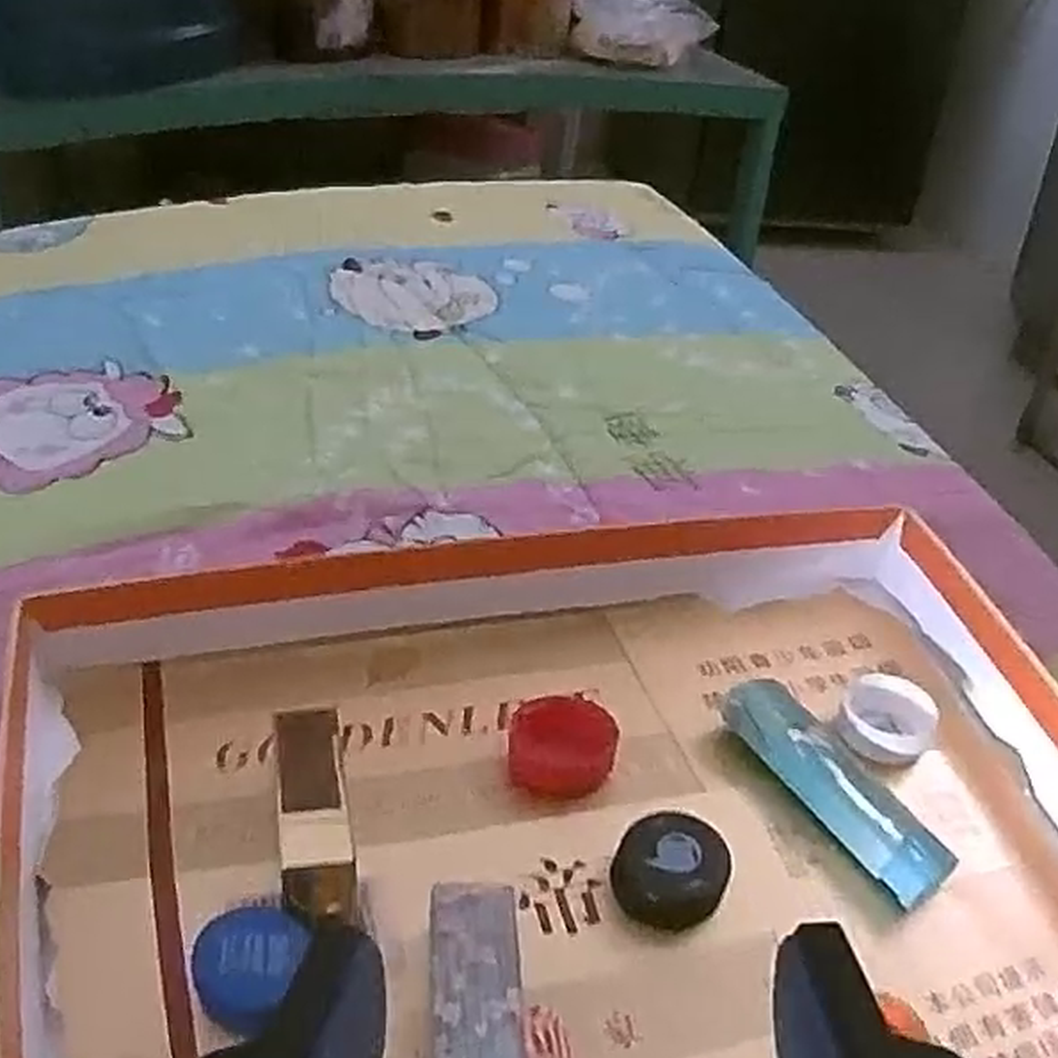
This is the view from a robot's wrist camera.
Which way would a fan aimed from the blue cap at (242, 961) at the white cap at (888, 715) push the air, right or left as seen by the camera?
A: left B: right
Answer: B
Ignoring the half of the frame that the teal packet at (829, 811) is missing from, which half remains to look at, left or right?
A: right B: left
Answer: A
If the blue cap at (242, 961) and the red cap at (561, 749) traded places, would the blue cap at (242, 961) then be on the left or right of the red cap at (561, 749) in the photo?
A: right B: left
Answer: A
